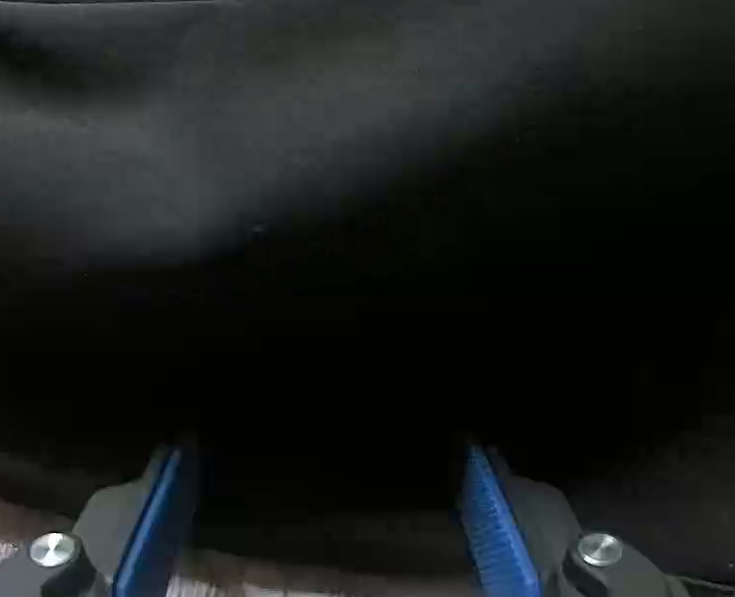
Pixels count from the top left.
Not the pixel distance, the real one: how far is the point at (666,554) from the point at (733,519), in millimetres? Somewhere around 16 millimetres.
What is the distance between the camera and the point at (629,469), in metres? Approximately 0.112 metres.
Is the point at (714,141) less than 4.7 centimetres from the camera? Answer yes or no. No
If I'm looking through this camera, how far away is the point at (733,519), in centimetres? 10.4 centimetres or so.
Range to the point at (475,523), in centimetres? 10.1 centimetres or so.
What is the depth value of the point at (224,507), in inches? The depth is 4.9 inches.
